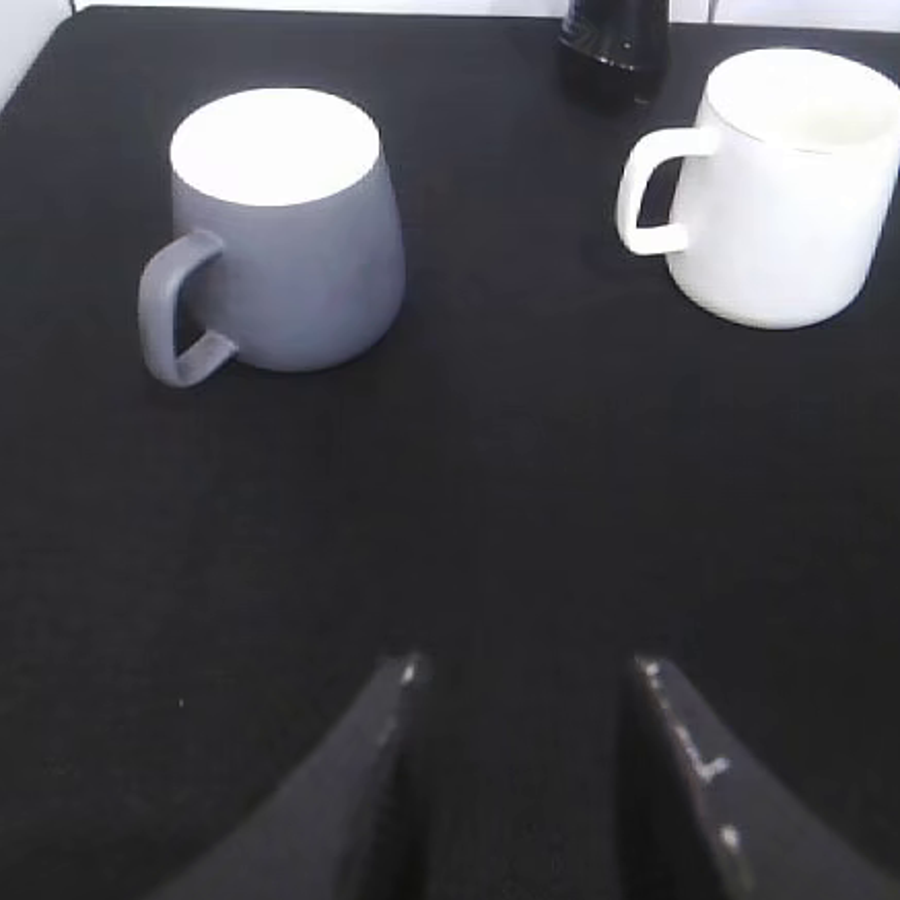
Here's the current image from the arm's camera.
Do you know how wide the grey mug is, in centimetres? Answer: 8.4 cm.
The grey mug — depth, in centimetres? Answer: 34.3 cm.
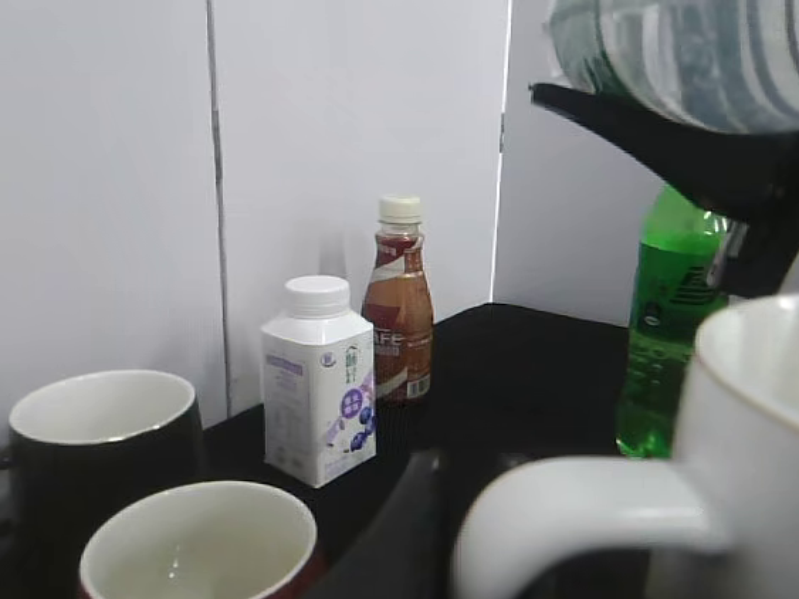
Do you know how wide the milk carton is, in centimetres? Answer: 7.4 cm.
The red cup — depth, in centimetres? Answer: 29.3 cm.
